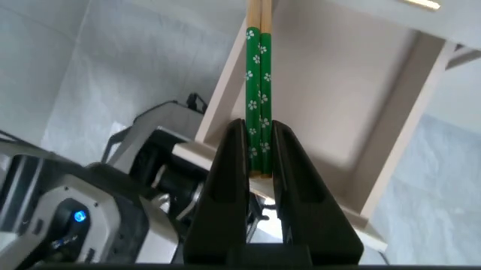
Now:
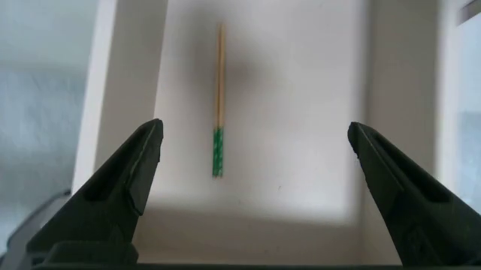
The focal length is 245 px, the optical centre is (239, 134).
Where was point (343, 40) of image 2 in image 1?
[393, 52]
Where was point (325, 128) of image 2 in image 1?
[356, 107]
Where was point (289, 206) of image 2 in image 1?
[315, 148]
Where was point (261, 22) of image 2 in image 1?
[339, 23]
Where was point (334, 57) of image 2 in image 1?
[381, 62]
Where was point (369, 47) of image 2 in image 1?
[408, 62]
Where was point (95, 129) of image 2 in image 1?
[230, 68]
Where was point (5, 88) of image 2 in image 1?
[138, 15]
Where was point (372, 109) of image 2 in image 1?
[391, 104]
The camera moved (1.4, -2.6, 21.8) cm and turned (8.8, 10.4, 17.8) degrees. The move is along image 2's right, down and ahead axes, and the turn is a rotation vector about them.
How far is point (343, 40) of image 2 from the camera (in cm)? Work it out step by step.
Match in image 1: (393, 52)
Lens distortion: small
Without the rotation = (393, 52) rotated by (-8.8, -10.4, -17.8) degrees = (310, 65)
Shift in x = 310 - 343 = -33 px
Pixels from centre = 310 - 239 = 71 px
Depth = (focal length * move right - pixels from centre * move ahead) / shift = (245 * 1.4 - 71 * 21.8) / (-33) = (343 - 1547.8) / (-33) = -1204.8 / (-33) = 36.5 cm
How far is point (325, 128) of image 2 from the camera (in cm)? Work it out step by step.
Match in image 1: (356, 107)
Lens distortion: small
Without the rotation = (356, 107) rotated by (-8.8, -10.4, -17.8) degrees = (298, 119)
Shift in x = 298 - 325 = -27 px
Pixels from centre = 298 - 239 = 59 px
Depth = (focal length * move right - pixels from centre * move ahead) / shift = (245 * 1.4 - 59 * 21.8) / (-27) = (343 - 1286.2) / (-27) = -943.2 / (-27) = 34.9 cm
